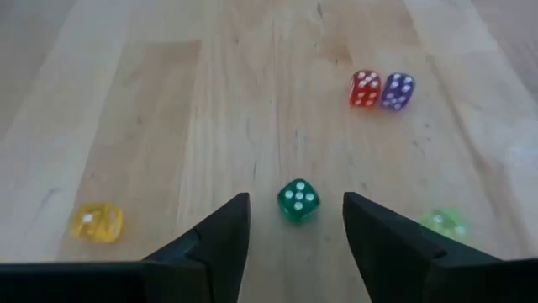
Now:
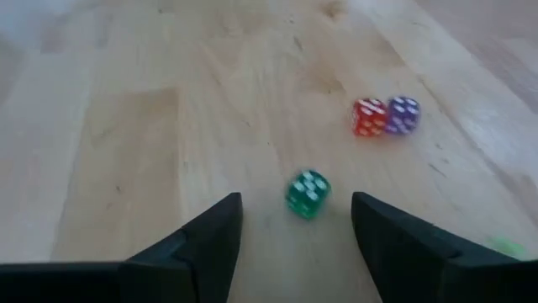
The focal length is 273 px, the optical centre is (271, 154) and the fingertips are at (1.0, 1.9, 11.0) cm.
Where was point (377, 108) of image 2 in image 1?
[371, 81]
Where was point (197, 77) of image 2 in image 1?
[219, 33]
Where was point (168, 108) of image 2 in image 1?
[188, 60]
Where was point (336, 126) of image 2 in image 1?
[335, 95]
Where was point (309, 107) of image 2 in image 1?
[315, 74]
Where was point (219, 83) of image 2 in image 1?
[238, 41]
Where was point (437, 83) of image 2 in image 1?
[444, 64]
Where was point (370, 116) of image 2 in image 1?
[363, 88]
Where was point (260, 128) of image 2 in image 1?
[266, 88]
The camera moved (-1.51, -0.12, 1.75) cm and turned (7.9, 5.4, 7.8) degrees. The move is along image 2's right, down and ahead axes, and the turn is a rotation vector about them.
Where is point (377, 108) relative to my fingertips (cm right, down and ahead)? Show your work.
Match in image 1: (371, 81)
Lens distortion: small
Corrected for the turn = (371, 81) rotated by (-7.9, -5.4, -7.8) degrees = (333, 111)
Disparity in x = 333 - 377 = -44 px
Pixels from centre = 333 - 271 = 62 px
Depth = (focal length * move right - pixels from centre * move ahead) / disparity = (273 * (-1.51) - 62 * 1.75) / (-44) = (-412.23 - 108.5) / (-44) = -520.73 / (-44) = 11.8 cm
Right of the camera = (x - centre x) * depth / focal length = (377 - 271) * 11.8 / 273 = 4.6 cm
Down from the camera = (y - centre y) * depth / focal length = (108 - 154) * 11.8 / 273 = -2.0 cm
From the fingertips = (right, down, depth) - fingertips = (4.6, -2.0, 11.8) - (1.0, 1.9, 11.0) = (3.6, -3.9, 0.8) cm
Between the fingers? no
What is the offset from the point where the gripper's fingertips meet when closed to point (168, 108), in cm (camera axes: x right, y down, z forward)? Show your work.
Match in image 1: (188, 60)
Lens distortion: small
Corrected for the turn = (188, 60) rotated by (-7.9, -5.4, -7.8) degrees = (153, 112)
Disparity in x = 153 - 168 = -15 px
Pixels from centre = 153 - 271 = -118 px
Depth = (focal length * move right - pixels from centre * move ahead) / disparity = (273 * (-1.51) - (-118) * 1.75) / (-15) = (-412.23 - (-206.5)) / (-15) = -205.73 / (-15) = 13.7 cm
Right of the camera = (x - centre x) * depth / focal length = (168 - 271) * 13.7 / 273 = -5.2 cm
Down from the camera = (y - centre y) * depth / focal length = (108 - 154) * 13.7 / 273 = -2.3 cm
From the fingertips = (right, down, depth) - fingertips = (-5.2, -2.3, 13.7) - (1.0, 1.9, 11.0) = (-6.2, -4.2, 2.7) cm
Between the fingers? no
